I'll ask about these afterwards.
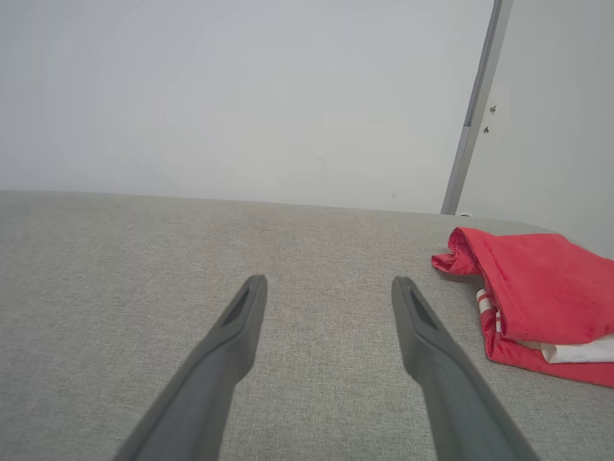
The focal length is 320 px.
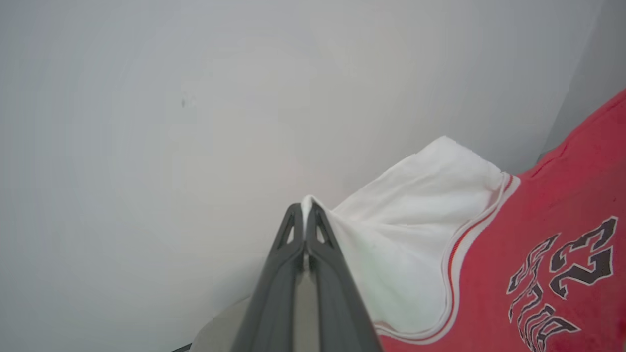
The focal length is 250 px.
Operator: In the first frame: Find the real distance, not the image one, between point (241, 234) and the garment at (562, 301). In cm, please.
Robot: about 29.8 cm
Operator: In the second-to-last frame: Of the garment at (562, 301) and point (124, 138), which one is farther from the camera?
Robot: point (124, 138)
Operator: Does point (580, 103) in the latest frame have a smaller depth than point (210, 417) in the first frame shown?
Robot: no
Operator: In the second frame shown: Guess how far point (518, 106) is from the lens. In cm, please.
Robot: about 47.7 cm
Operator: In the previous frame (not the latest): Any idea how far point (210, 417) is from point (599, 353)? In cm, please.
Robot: about 27.6 cm
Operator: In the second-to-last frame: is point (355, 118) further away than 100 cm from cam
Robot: no
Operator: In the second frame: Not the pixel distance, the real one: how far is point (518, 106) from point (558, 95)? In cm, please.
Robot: about 8.9 cm
